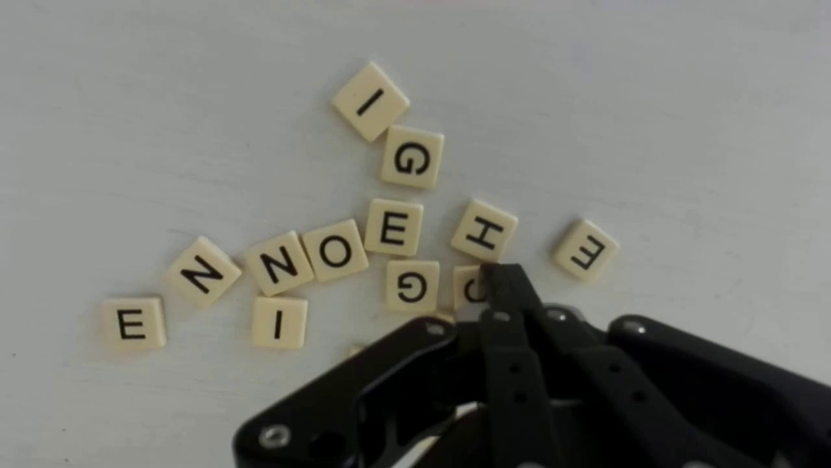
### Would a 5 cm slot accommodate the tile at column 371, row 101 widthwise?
yep

